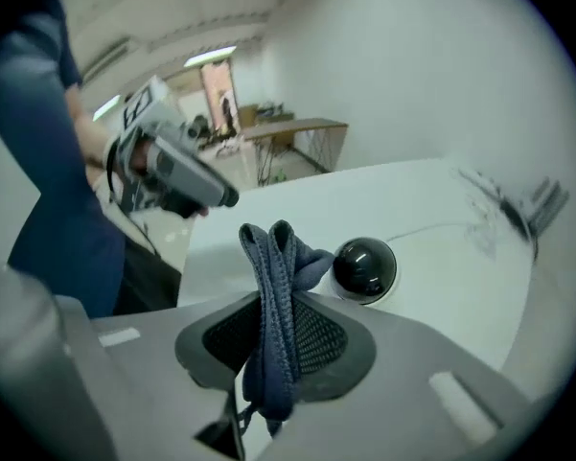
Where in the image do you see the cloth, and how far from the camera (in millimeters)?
(273, 257), 104 millimeters

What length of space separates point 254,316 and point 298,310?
0.104 feet

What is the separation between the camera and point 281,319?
0.307ft

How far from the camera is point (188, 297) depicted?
0.704 ft

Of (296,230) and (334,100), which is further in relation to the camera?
(334,100)

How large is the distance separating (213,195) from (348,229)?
0.246 meters

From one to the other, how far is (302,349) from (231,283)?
0.586ft

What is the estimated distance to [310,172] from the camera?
75.27 inches

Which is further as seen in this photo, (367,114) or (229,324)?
(367,114)

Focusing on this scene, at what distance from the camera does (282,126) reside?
1249mm

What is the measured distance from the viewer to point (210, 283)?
9.15 inches

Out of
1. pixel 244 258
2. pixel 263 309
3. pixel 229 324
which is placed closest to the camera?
pixel 229 324

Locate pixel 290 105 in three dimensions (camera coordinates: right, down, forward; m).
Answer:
(0.070, -1.986, 1.861)

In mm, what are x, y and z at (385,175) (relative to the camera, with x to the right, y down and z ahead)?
(316, -170, 401)

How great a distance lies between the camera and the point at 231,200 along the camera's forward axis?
0.532 ft

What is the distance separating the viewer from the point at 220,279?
23.6 centimetres

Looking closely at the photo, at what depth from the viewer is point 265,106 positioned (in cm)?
259.8

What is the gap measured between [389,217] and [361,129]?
3.807 ft
